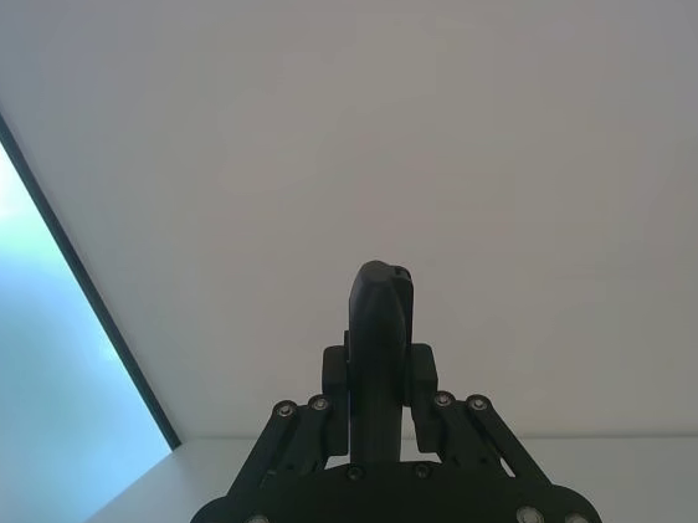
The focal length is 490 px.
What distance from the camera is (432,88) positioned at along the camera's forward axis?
46.5 cm

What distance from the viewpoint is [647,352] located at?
44.1 centimetres

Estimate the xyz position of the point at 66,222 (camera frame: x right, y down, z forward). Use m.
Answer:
(-0.496, -0.068, 0.863)

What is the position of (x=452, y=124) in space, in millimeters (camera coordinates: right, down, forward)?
(99, -130, 466)

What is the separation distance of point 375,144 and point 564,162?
0.189m

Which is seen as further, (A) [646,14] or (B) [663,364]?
(B) [663,364]

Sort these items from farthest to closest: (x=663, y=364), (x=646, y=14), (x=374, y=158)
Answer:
1. (x=374, y=158)
2. (x=663, y=364)
3. (x=646, y=14)

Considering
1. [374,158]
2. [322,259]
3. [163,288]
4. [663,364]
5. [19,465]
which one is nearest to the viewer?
[663,364]

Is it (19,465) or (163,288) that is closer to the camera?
(163,288)

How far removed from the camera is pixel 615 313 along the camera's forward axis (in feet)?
1.451

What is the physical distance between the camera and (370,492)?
0.107 metres

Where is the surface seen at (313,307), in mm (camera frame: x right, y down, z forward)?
(-46, 61, 647)

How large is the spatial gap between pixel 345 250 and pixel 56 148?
54.4 centimetres

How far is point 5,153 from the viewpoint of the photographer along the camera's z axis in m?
0.857

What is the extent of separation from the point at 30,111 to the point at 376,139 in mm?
617

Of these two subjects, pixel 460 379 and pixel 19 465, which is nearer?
pixel 460 379

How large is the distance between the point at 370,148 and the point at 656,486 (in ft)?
1.340

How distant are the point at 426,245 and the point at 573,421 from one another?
0.244 meters

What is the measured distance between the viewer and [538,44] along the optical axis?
0.406m

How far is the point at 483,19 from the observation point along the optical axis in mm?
420

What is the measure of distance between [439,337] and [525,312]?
10.8 cm

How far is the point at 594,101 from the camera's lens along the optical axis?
398mm

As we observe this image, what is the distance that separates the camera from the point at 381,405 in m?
0.155
